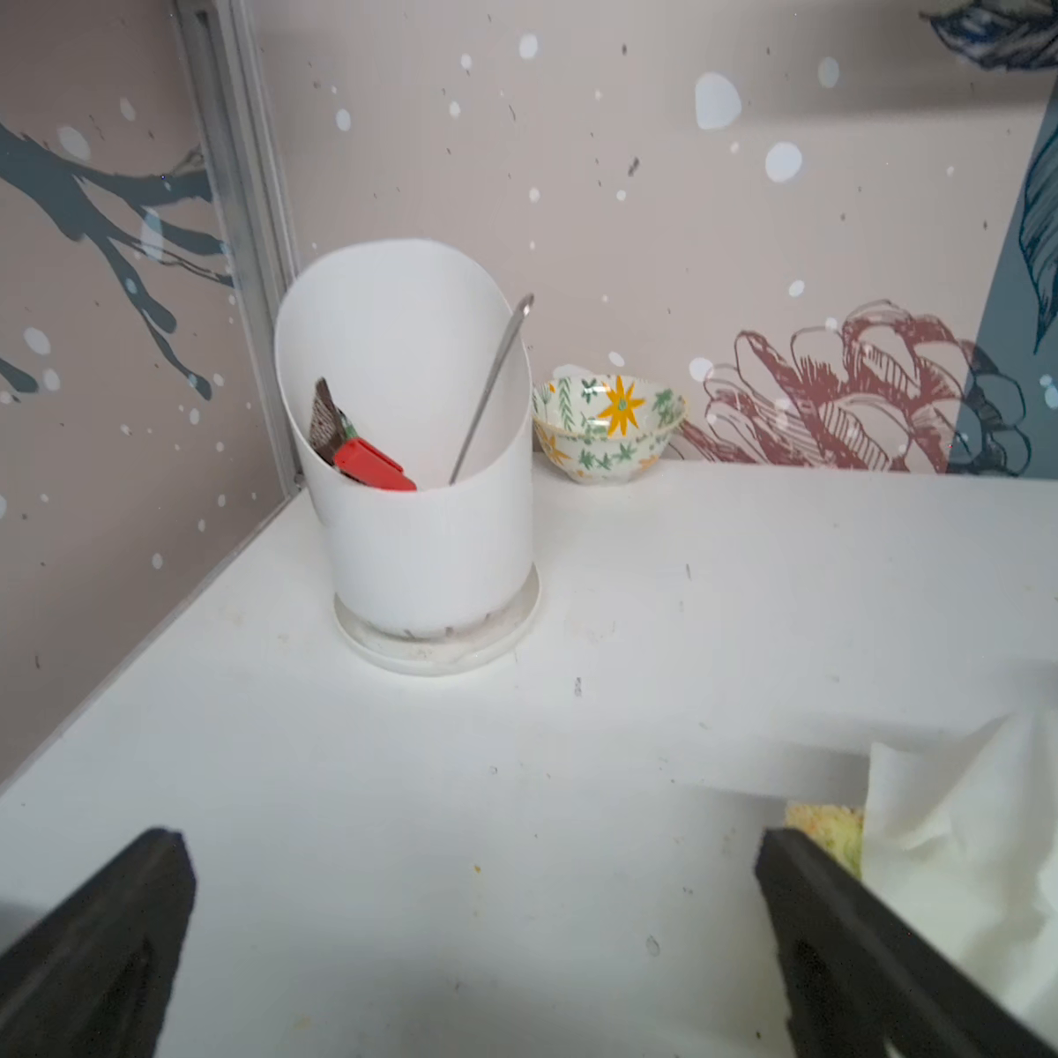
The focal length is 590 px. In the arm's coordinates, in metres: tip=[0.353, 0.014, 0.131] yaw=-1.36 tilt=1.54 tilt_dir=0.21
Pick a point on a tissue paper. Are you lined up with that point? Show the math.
Tissue paper: at (1030, 850)
Going straight down, the gripper lands: below the picture
Gap right in the picture ~ 0.137 m
Gap up in the picture ~ 0.034 m
Picture right, in the arm's axes = (cos(yaw), sin(yaw)) = (cos(-1.36), sin(-1.36)) = (0.209, -0.978)
Picture up, in the arm's axes = (-sin(yaw), cos(yaw)) = (0.978, 0.209)
Move = gap right * picture right + gap up * picture up = 0.137 * (0.209, -0.978) + 0.034 * (0.978, 0.209) = (0.062, -0.127) m
Goal = tip + move = (0.353, 0.014) + (0.062, -0.127) = (0.415, -0.113) m
Distance to move = sqrt(0.062**2 + (-0.127)**2) = 0.141 m
Lined up (within 0.02 m)? 0.141 >= 0.02, so no
